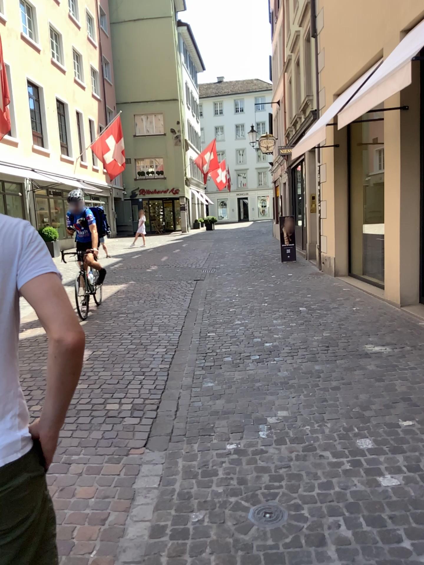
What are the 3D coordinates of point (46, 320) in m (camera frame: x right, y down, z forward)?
(-0.35, 0.08, 1.00)

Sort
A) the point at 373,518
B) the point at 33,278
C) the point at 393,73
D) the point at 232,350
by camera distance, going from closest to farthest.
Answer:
1. the point at 33,278
2. the point at 373,518
3. the point at 393,73
4. the point at 232,350

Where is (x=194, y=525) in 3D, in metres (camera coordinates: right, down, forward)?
(-0.09, 1.18, 2.27)

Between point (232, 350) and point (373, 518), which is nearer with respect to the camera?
point (373, 518)

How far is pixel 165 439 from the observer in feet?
10.4

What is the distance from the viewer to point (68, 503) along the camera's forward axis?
8.14ft

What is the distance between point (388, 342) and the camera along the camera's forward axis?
4859 mm

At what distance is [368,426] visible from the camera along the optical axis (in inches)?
123

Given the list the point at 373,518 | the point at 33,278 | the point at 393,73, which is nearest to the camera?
the point at 33,278

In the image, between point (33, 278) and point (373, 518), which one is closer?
point (33, 278)

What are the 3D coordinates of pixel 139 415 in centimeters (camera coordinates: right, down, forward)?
(-56, 101, 355)

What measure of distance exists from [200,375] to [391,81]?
318 centimetres

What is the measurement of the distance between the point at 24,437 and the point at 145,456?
1.98m

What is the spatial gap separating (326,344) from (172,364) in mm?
1636

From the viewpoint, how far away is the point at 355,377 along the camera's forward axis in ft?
13.1

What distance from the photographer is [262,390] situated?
388cm

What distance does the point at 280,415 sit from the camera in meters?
3.39

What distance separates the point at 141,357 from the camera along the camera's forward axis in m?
4.80

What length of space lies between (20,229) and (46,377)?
33cm

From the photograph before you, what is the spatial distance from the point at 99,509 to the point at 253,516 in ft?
2.62

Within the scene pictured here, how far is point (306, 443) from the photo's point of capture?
295 centimetres

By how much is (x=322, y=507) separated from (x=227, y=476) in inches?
22.3
